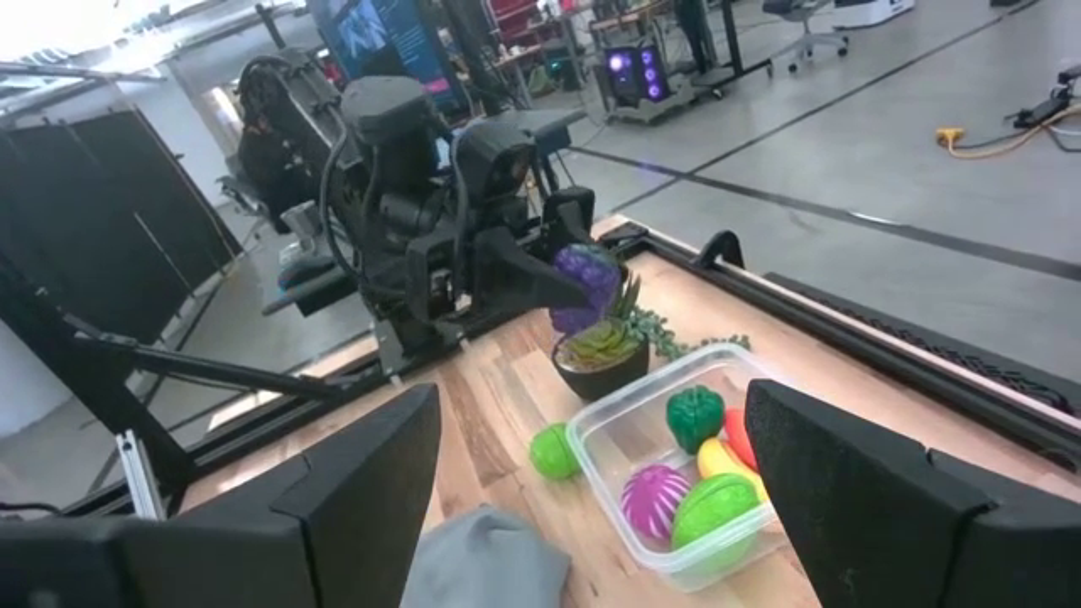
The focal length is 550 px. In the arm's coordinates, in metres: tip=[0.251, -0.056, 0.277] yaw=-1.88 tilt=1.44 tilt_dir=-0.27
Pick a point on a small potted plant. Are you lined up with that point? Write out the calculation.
Small potted plant: at (602, 352)
Where the gripper would land if lowered straight down: below the image
Error right in the image ≈ -0.023 m
Error up in the image ≈ 0.356 m
Image right, in the arm's axes = (cos(yaw), sin(yaw)) = (cos(-1.88), sin(-1.88)) = (-0.304, -0.953)
Image up, in the arm's axes = (-sin(yaw), cos(yaw)) = (0.953, -0.304)
Move = error right · image right + error up · image up = -0.023 · (-0.304, -0.953) + 0.356 · (0.953, -0.304) = (0.346, -0.086) m
New position = tip + move = (0.251, -0.056) + (0.346, -0.086) = (0.597, -0.142) m
Distance to move = √(0.346² + (-0.086)²) = 0.357 m
Lined up (within 0.02 m)? 0.357 ≥ 0.02, so no
